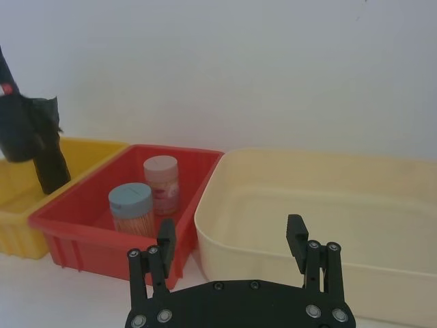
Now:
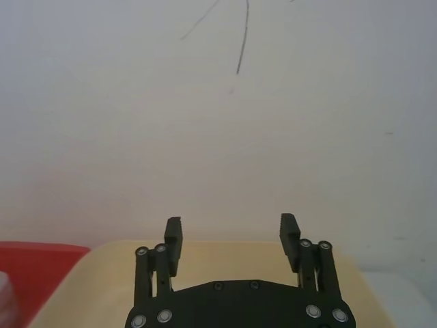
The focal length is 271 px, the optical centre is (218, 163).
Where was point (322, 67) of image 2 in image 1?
out of view
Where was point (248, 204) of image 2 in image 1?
[352, 127]
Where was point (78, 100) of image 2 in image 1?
[214, 26]
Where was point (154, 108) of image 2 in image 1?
[280, 33]
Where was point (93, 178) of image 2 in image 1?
[216, 98]
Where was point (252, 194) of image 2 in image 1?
[357, 117]
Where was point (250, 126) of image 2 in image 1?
[366, 51]
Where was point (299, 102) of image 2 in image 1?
[420, 25]
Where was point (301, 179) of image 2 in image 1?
[407, 103]
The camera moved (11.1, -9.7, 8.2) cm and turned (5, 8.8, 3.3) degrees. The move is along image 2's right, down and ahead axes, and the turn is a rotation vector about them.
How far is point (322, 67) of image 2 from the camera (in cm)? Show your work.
In image 1: out of view, so can't triangulate
Depth ~ 34.9 cm
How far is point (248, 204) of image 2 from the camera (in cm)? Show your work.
In image 1: (352, 127)
Lens distortion: small
With the camera's turn undone = (352, 127) rotated by (-5, -8.8, -3.3) degrees = (301, 146)
Disparity in y = 146 - 204 = -58 px
Pixels from centre = 146 - 163 = -17 px
Depth = (focal length * move down - pixels from centre * move ahead) / disparity = (271 * (-9.7) - (-17) * 8.2) / (-58) = (-2628.7 - (-139.4)) / (-58) = -2489.3 / (-58) = 42.9 cm
